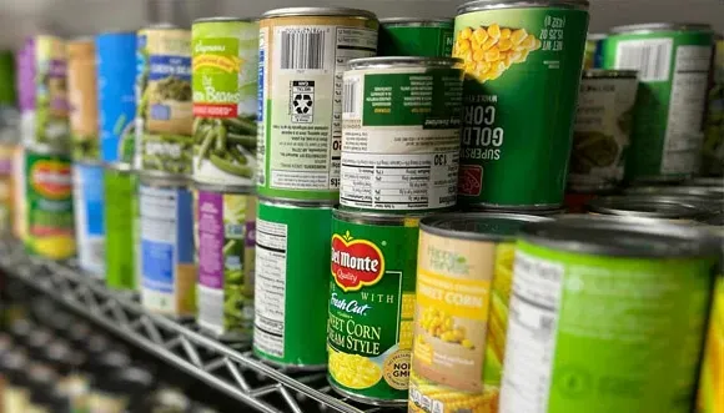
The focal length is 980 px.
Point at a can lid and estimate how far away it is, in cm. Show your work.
Location: (623, 236)
Opposite edges: (523, 231), (718, 243)
Apparent size = sqrt((718 - 523)**2 + (243 - 231)**2) = 195 px
True size ~ 7.4 cm
Depth = focal length * true size / apparent size = 980 * 7.4 / 195 = 37.2 cm
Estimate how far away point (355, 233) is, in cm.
42.6
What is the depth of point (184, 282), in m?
0.553
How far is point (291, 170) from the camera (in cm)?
45.1
